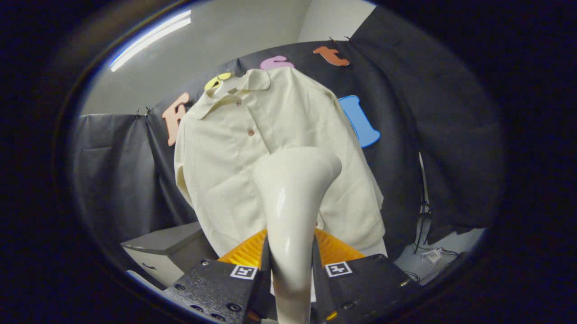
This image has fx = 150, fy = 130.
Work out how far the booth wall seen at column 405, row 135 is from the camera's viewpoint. ~57 cm
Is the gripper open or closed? The gripper is closed around a white object.
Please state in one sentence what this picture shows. The picture shows a gripper holding a smooth white object with a flared end in front of a cream-coloured buttoned shirt, against a dark fabric backdrop decorated with colourful letters.
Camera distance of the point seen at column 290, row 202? ~11 cm
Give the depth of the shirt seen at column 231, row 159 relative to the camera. ~28 cm
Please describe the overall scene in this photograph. A cream-coloured, collared shirt hangs upright in front of dark fabric that covers the surrounding walls, with several colourful cut-out letters behind it. In the foreground, a gripper with orange fingers and black-and-white markers holds a smooth white object with a flared top. A bright light strip is visible on the ceiling at the upper left.
